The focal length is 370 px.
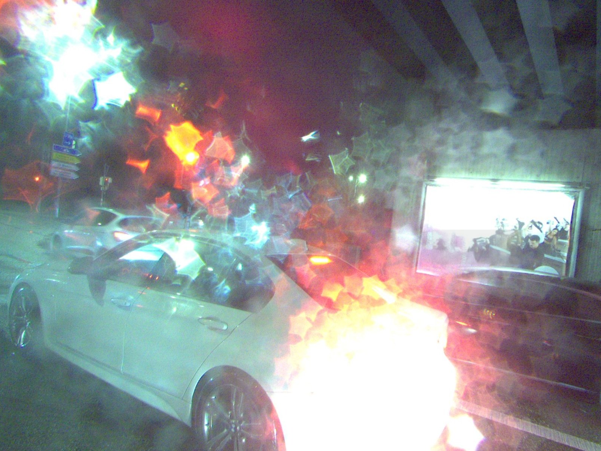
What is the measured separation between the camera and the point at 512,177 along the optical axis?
968 cm

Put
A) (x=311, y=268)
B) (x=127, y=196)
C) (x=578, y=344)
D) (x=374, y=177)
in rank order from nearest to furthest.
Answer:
(x=311, y=268)
(x=578, y=344)
(x=374, y=177)
(x=127, y=196)

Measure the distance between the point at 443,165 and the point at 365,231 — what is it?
546 centimetres

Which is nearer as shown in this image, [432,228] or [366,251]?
[432,228]

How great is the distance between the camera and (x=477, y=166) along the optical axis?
10.2 metres

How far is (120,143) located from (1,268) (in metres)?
56.3

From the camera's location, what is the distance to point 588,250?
8745 millimetres

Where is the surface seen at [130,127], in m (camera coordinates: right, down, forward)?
(-25.50, -14.14, 57.05)

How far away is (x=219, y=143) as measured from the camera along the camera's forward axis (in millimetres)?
61671

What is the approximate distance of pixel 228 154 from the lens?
263 ft

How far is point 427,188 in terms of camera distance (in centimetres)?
1066

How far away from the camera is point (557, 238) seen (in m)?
8.98

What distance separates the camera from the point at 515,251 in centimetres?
946

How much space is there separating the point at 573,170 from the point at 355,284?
878cm

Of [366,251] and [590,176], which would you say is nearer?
[590,176]

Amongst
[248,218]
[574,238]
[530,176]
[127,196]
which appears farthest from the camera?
[248,218]

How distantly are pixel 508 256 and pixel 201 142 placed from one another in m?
58.0

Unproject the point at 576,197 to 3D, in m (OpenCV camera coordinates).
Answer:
(6.75, -0.65, 8.86)

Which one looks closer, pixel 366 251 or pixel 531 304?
pixel 531 304

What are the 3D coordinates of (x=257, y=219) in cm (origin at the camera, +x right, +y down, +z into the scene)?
(-806, -108, 7116)

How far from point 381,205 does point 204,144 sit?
53.0m

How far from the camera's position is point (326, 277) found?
2.81 metres

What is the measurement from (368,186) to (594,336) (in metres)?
33.0
